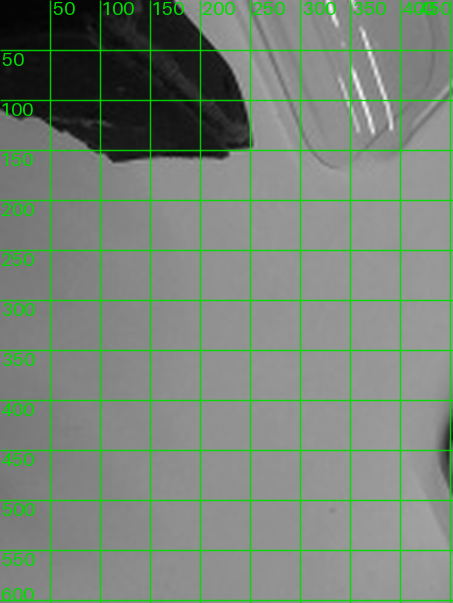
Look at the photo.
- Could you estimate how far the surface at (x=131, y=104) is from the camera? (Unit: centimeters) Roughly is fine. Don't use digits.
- eight centimetres
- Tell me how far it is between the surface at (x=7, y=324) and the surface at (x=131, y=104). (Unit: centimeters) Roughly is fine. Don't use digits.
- ten centimetres
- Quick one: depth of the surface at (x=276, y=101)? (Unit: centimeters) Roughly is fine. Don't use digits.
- twenty-three centimetres
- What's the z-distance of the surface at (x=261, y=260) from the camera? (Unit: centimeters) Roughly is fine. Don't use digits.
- twenty-two centimetres
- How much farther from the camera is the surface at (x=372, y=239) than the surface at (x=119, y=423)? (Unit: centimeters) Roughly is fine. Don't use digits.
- seven centimetres
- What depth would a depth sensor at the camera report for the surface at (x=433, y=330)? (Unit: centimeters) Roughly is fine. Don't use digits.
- thirty centimetres
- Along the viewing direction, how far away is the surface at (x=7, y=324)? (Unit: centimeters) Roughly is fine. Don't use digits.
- seventeen centimetres
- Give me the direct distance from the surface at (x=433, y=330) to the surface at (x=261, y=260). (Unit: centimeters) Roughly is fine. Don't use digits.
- eleven centimetres
